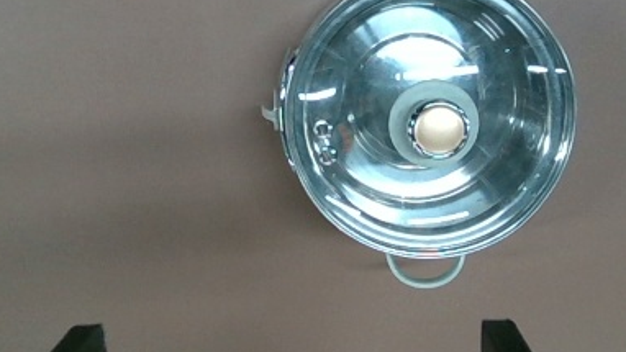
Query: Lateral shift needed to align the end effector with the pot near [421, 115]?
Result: Something like 0.077 m to the right.
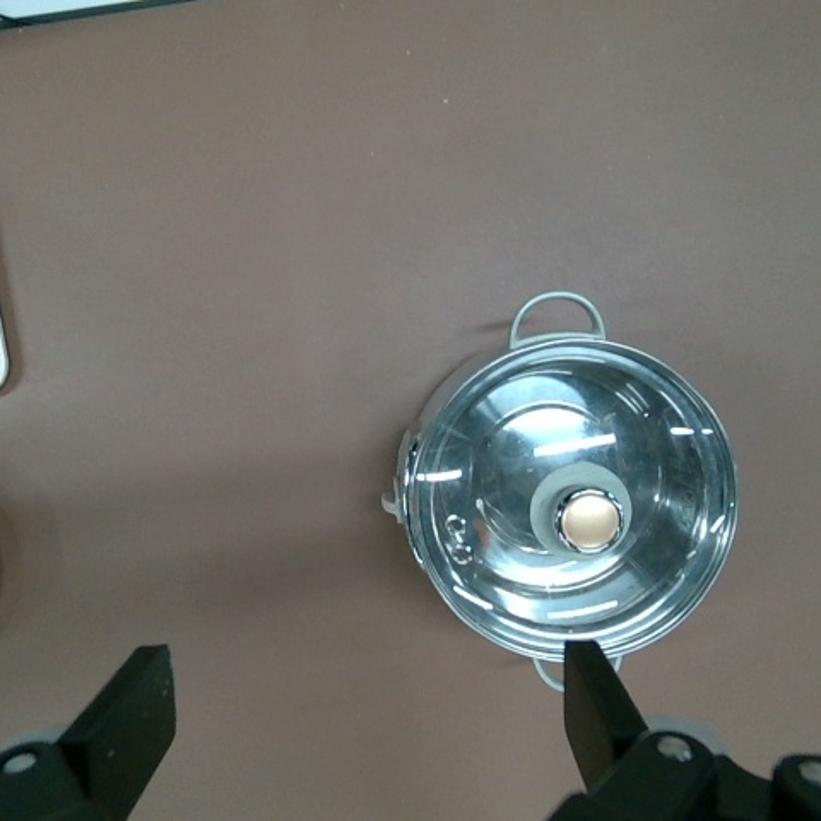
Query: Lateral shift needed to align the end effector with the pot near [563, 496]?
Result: Something like 0.115 m to the right.
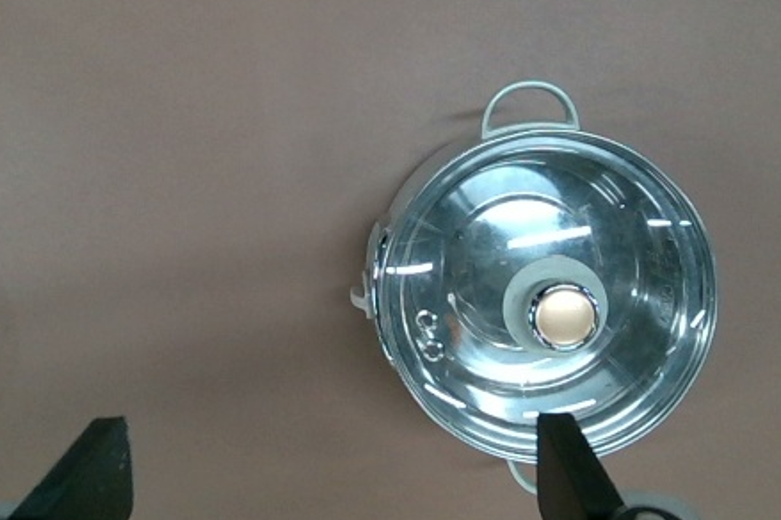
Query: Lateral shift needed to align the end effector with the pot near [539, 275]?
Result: Something like 0.120 m to the right.
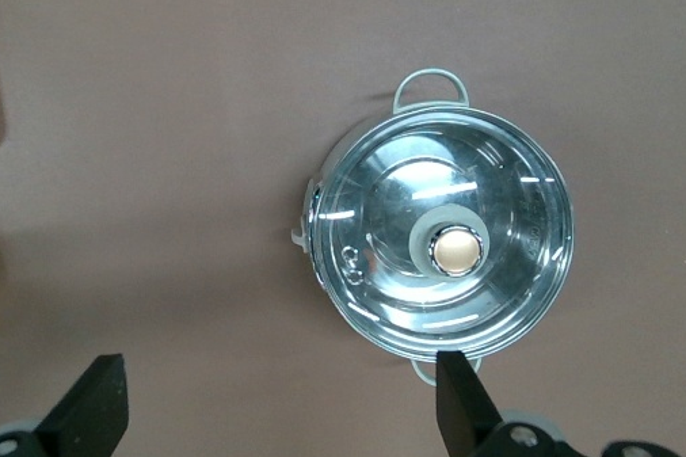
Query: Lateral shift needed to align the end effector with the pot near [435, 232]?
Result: Something like 0.115 m to the right.
